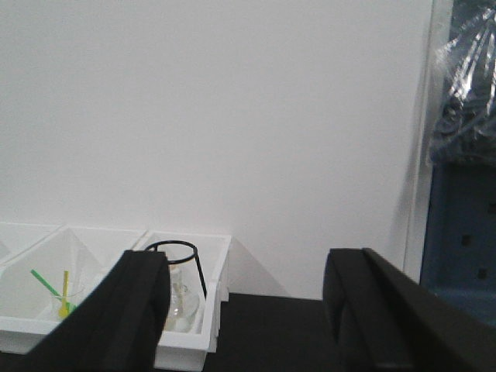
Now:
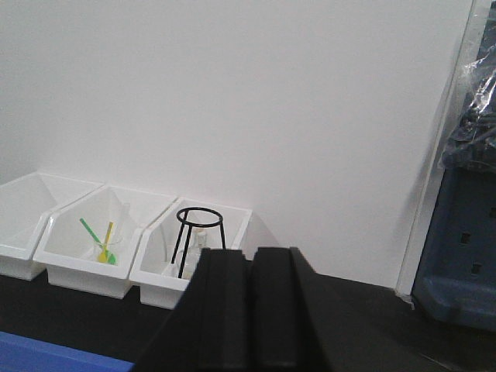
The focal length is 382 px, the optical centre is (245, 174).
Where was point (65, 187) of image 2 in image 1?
[19, 235]
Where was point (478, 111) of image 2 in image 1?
[460, 97]
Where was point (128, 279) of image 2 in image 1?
hidden
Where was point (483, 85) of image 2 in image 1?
[460, 68]
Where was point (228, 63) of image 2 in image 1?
[185, 78]
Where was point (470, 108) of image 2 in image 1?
[451, 95]
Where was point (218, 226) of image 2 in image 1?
[193, 260]
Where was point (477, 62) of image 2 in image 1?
[450, 44]
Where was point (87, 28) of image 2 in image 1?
[26, 56]
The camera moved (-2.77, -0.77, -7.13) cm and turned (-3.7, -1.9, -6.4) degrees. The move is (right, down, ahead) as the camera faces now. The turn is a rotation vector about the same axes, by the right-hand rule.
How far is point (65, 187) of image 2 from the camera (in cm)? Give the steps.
Same point in image 1: (19, 235)
Lens distortion: small
Without the rotation = (19, 235) rotated by (3.7, 1.9, 6.4) degrees = (33, 185)
Parallax in x = 33 - 65 = -32 px
Pixels from centre = 33 - 245 = -212 px
Depth = (focal length * move right - pixels from centre * move ahead) / parallax = (382 * (-2.77) - (-212) * (-7.13)) / (-32) = (-1058.14 - 1511.56) / (-32) = -2569.7 / (-32) = 80.3 cm
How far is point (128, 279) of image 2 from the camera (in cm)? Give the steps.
Same point in image 1: hidden, so can't triangulate
Estimated depth: about 59.7 cm
